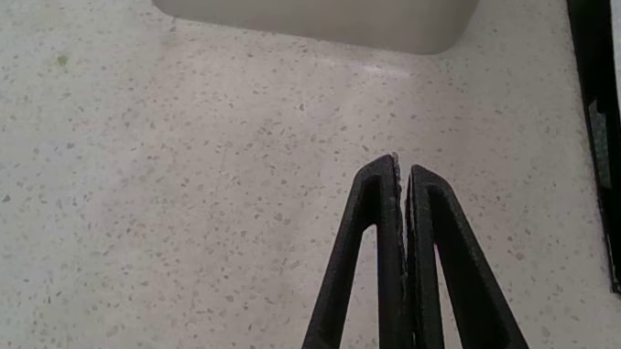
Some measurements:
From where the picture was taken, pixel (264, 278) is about 11 inches away.
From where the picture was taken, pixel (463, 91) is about 12 inches away.
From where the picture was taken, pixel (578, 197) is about 11 inches away.
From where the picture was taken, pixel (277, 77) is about 13 inches away.
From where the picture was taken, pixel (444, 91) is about 12 inches away.
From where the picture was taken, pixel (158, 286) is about 11 inches away.
